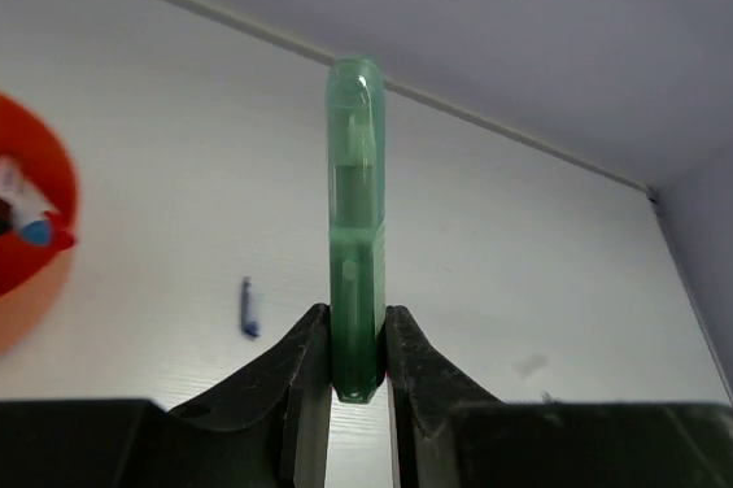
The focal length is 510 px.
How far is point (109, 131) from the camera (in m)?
0.406
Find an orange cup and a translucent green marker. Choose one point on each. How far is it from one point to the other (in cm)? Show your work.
Orange cup: pixel (3, 316), depth ≈ 25.0 cm
Translucent green marker: pixel (354, 95), depth ≈ 11.1 cm
Offset across the image ≈ 19.3 cm
Depth offset = 25.0 - 11.1 = 13.9 cm
Total distance = √(offset across the image² + depth offset²) = √(19.3² + 13.9²) = 23.8 cm
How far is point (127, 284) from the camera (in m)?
0.356
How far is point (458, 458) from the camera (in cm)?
3.3
